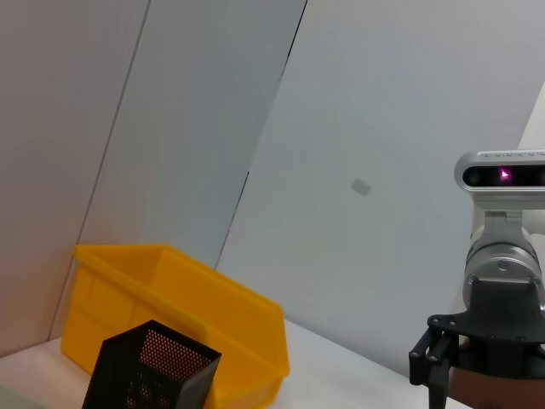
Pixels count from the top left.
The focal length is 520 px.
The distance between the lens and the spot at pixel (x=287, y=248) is 0.905 metres.
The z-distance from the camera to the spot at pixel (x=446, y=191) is 0.826 metres.
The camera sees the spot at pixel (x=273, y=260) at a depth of 0.912 metres.
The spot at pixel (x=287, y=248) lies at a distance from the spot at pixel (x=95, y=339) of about 0.438 metres.
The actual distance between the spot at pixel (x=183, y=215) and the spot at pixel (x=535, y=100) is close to 0.550 metres.
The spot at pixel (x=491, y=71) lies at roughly 0.804 metres from the camera.
